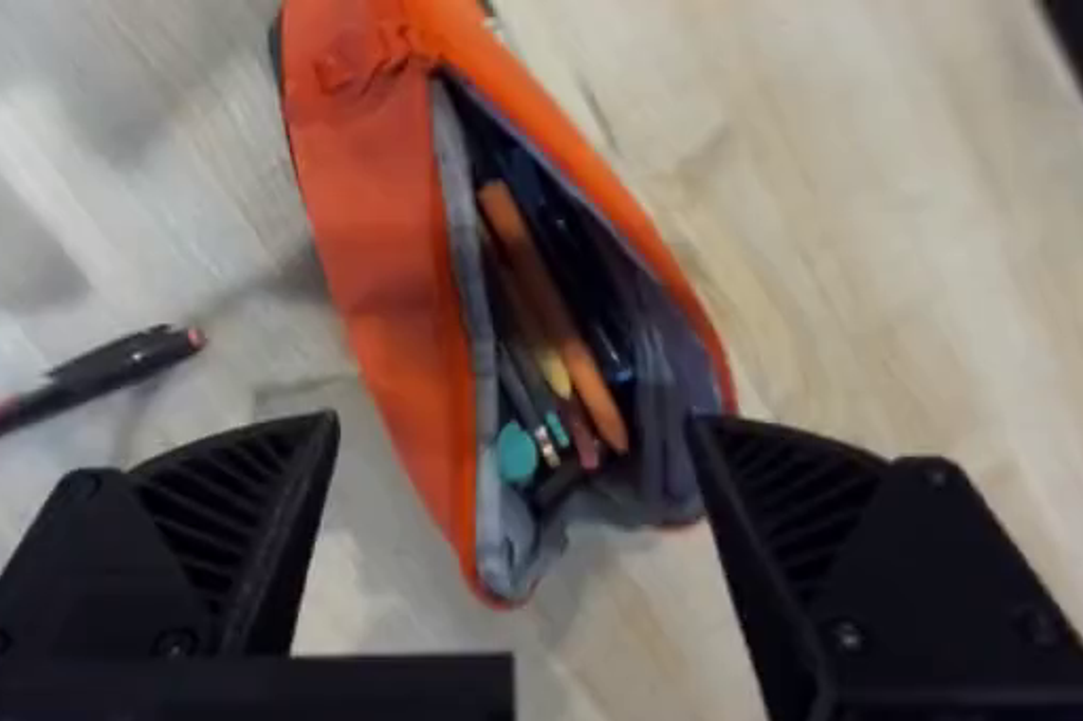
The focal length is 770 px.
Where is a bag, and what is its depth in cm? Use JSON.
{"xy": [443, 113], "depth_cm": 21.1}
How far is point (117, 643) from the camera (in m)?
0.110
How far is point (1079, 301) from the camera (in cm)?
35.4
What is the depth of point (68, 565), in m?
0.124
